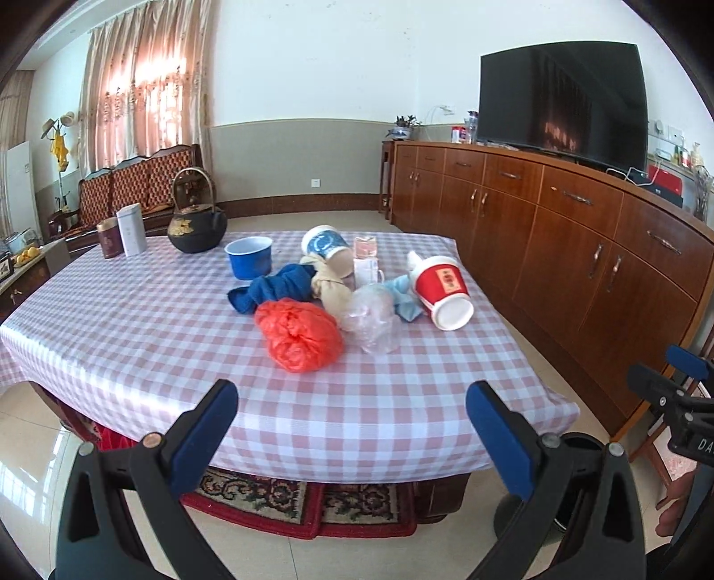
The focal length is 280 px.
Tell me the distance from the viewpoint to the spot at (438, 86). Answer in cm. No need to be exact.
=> 180 centimetres.
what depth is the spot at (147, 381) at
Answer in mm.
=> About 227 millimetres from the camera.
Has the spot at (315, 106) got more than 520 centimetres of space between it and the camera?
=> Nope
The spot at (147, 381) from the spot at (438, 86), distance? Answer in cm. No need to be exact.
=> My estimate is 280 centimetres.
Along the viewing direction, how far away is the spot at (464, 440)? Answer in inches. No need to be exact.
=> Close to 8 inches.
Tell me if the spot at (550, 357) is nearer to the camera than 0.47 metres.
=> Nope
